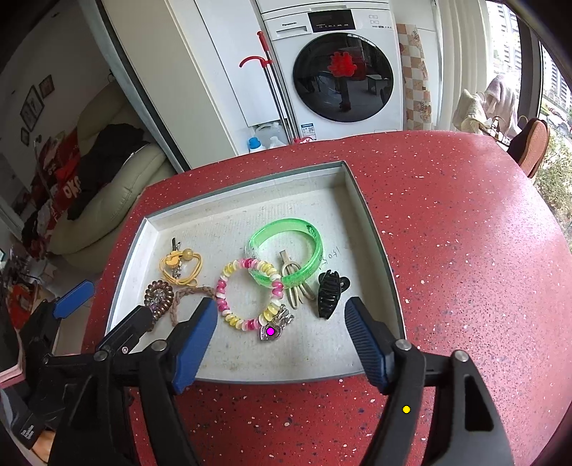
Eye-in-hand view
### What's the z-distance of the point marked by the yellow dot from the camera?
Roughly 4.0cm

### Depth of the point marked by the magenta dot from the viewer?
Roughly 16.9cm

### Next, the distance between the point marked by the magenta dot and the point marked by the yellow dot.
Roughly 13.8cm

